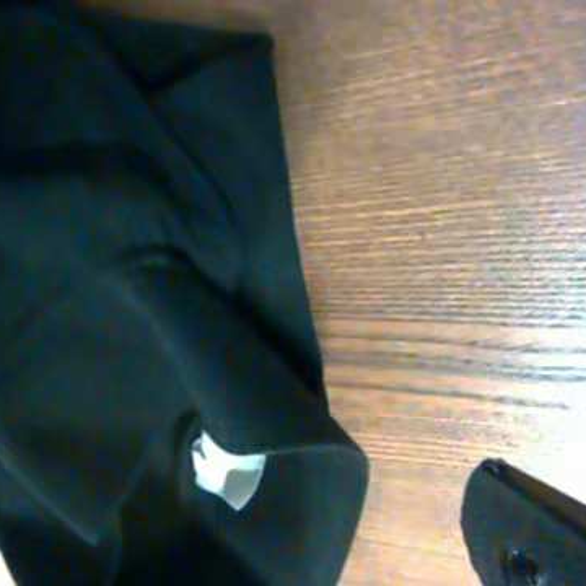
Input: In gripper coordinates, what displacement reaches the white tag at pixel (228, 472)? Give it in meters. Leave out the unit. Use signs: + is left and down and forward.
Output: -0.002, 0.069, 0.076
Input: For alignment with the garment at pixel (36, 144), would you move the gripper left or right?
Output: left
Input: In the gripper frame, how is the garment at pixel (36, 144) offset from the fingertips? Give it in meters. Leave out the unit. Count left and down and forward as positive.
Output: 0.061, -0.044, 0.103
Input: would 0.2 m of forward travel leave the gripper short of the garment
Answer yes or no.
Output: no
